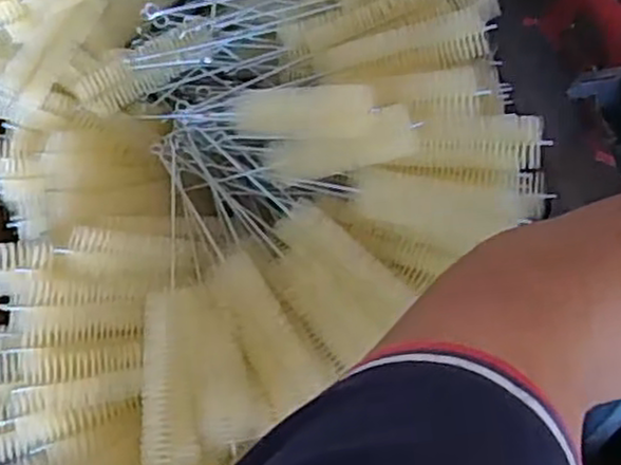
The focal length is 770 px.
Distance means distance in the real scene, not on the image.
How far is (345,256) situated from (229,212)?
0.112m

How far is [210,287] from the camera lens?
20.58 inches

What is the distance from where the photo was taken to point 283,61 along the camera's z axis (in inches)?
24.47

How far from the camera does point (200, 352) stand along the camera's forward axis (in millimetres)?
496

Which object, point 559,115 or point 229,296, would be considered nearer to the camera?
point 229,296

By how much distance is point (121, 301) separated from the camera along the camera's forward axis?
51.3cm

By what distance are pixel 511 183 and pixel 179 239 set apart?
0.233 meters

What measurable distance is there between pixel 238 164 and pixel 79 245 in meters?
0.137

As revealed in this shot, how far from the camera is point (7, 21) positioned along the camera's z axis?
0.608 m

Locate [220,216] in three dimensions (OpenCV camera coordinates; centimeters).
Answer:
(-6.8, -1.3, 58.7)

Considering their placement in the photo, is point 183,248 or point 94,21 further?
point 94,21

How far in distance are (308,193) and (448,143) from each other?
11.4 cm

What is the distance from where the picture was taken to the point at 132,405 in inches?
19.83

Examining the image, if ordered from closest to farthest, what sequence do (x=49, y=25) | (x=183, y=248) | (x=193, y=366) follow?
(x=193, y=366)
(x=183, y=248)
(x=49, y=25)

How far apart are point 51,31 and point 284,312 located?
29.2 centimetres

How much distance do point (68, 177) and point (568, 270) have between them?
16.24 inches

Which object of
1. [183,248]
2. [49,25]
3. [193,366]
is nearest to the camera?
[193,366]

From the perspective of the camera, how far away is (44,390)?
0.492 metres

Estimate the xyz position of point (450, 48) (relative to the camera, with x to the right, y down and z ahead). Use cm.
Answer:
(10.0, -13.1, 53.8)

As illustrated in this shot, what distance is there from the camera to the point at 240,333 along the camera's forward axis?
0.503m

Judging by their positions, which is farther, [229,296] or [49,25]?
[49,25]

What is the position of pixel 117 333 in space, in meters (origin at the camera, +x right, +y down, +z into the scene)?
(-0.124, 0.064, 0.510)

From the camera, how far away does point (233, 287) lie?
523mm
